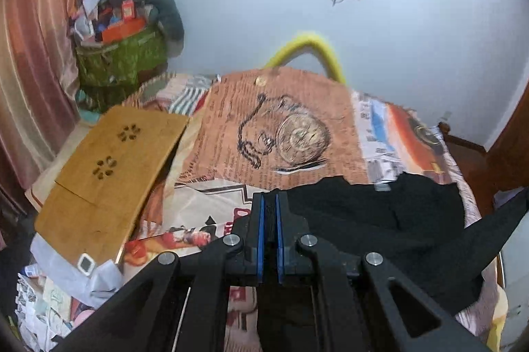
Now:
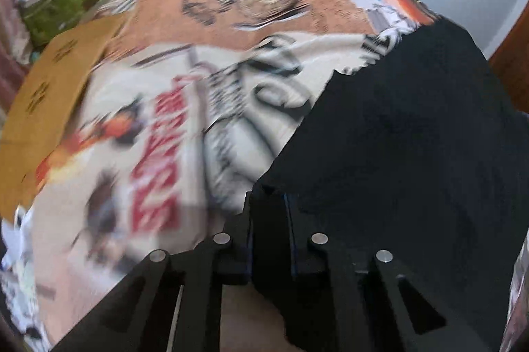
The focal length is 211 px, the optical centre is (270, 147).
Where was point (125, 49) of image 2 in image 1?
[196, 174]
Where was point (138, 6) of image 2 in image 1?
[202, 126]
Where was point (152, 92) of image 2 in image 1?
[220, 217]
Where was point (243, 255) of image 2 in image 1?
on the gripper
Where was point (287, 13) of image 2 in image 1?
[311, 163]
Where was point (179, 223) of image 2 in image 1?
[245, 298]
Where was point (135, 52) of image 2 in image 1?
[204, 180]
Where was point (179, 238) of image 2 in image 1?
[244, 304]
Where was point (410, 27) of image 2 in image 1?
[396, 177]
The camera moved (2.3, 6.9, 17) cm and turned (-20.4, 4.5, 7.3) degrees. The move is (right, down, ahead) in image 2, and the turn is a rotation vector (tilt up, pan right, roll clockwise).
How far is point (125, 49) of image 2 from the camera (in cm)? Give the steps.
Match in image 1: (196, 174)
Lens distortion: too large to triangulate
Depth by eye ≈ 21.8 cm
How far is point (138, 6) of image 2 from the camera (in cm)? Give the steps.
Match in image 1: (202, 126)
Lens distortion: too large to triangulate
Depth by eye ≈ 27.2 cm
